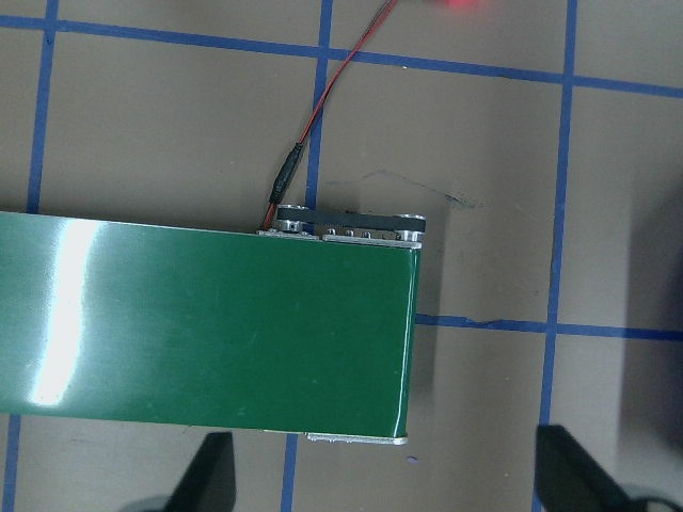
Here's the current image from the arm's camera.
pixel x=622, y=136 depth (centimetres)	47.5
pixel x=32, y=174 depth (centimetres)	43.1
pixel x=577, y=205 depth (centimetres)	47.1
pixel x=564, y=312 depth (centimetres)	47.0
